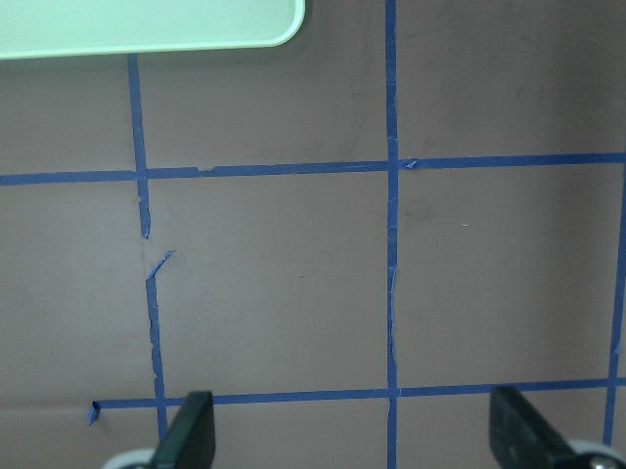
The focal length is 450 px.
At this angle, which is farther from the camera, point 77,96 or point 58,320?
point 58,320

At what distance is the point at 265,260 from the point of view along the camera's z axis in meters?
0.451

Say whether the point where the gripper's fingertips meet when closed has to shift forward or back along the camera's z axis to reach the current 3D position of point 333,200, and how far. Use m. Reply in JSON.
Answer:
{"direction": "forward", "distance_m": 0.282}

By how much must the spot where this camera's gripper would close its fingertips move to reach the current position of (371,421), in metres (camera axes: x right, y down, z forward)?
(0.048, 0.140, 0.322)

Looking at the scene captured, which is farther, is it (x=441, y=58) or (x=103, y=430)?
(x=103, y=430)

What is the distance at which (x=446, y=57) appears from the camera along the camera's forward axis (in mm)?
423

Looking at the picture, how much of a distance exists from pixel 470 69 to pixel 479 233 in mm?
156

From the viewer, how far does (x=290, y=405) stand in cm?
47.7

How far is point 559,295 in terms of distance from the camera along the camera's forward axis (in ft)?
1.526

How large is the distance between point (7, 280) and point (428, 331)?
0.426 metres

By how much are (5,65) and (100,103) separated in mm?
91

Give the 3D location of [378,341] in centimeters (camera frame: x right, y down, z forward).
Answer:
(6.6, 10.9, 46.8)

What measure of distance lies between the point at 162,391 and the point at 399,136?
13.88 inches

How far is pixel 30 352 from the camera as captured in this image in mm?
460

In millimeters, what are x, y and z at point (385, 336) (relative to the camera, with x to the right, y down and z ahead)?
(74, 104, 467)

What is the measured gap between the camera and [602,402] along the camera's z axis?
1.594 ft

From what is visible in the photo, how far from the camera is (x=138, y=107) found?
42.3cm

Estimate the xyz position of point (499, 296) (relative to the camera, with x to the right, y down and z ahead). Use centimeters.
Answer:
(18.9, 6.2, 46.3)

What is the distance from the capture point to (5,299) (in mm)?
450

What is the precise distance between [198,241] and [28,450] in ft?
0.963

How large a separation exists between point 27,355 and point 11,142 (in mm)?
213

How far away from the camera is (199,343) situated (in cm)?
46.3

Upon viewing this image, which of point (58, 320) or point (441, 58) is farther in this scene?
point (58, 320)

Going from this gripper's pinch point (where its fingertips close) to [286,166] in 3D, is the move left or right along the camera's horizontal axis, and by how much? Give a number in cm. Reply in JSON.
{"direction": "left", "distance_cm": 3.9}

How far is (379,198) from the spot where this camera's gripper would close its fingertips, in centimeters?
30.3
